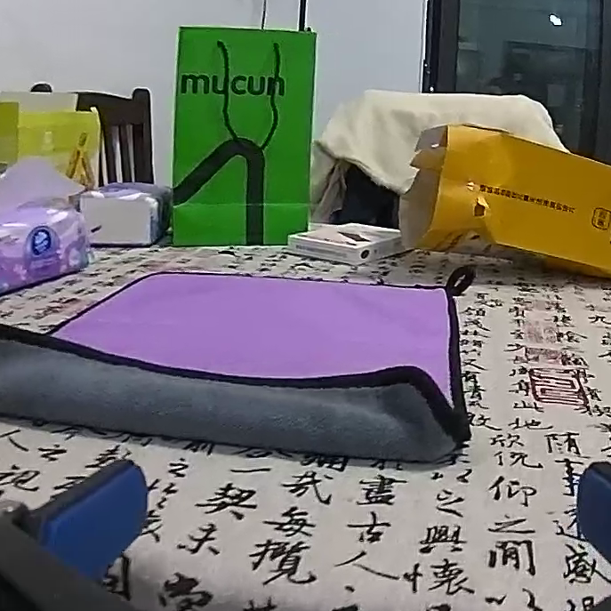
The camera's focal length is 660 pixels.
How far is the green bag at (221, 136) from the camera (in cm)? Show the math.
True size ≈ 17.1 cm
Edges: (173, 135), (311, 139)
Apparent size = √((311 - 173)² + (139 - 135)²) = 138 px
Distance = focal length × true size / apparent size = 660 × 17.1 / 138 = 81.8 cm
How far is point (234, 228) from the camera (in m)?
0.807
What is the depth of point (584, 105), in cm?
221.3
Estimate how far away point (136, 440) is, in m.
0.310
